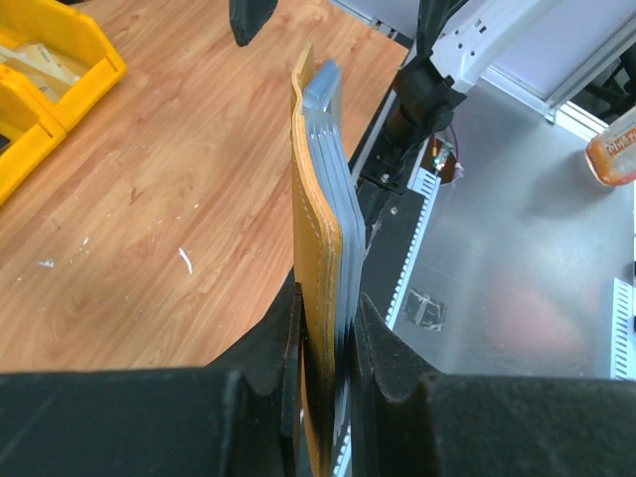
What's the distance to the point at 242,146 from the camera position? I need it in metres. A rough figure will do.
0.58 m
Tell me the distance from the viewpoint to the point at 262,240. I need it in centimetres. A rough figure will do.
53 cm
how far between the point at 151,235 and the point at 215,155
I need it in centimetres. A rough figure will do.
14 cm
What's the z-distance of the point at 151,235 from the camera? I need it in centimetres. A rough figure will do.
50 cm
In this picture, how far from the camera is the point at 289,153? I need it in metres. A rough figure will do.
0.60 m
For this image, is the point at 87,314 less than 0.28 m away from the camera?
no
